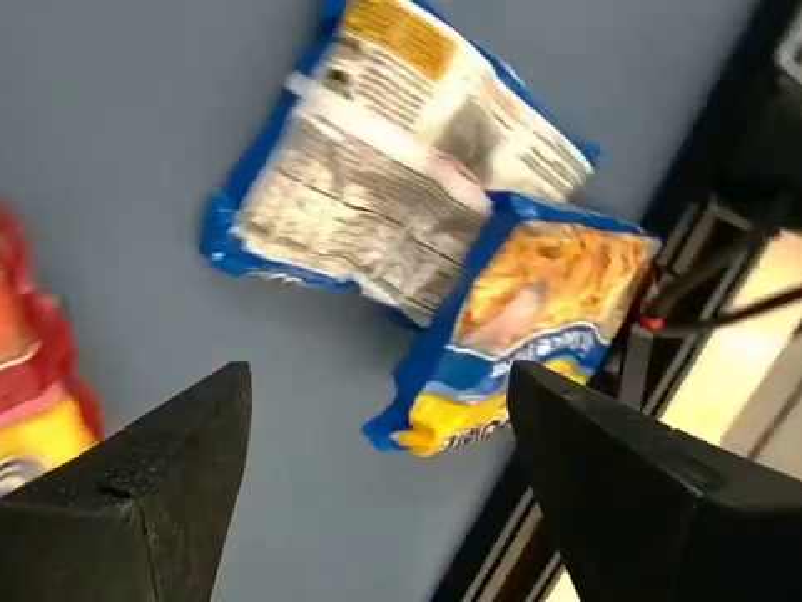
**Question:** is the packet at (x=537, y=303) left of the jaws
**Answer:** No.

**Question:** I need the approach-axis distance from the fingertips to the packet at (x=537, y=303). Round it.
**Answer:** Around 0.09 m.

